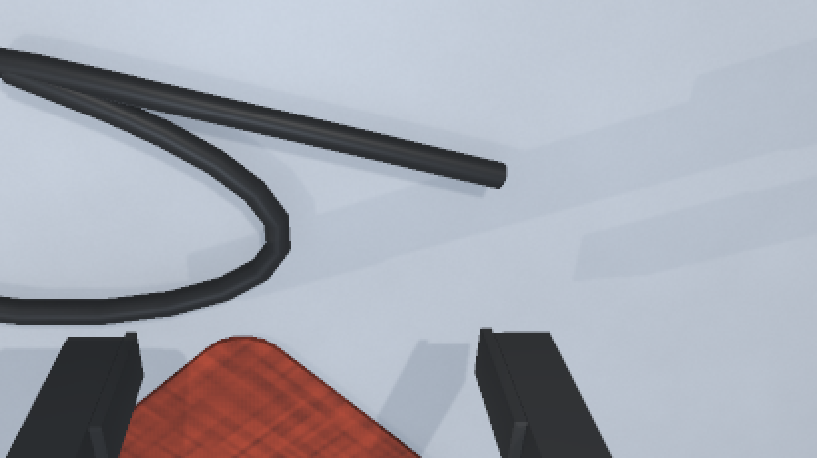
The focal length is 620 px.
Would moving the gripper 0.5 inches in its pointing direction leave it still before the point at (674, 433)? Yep.
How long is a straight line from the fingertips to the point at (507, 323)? roughly 0.055 meters
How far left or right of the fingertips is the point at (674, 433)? Roughly 0.104 meters right for the point at (674, 433).
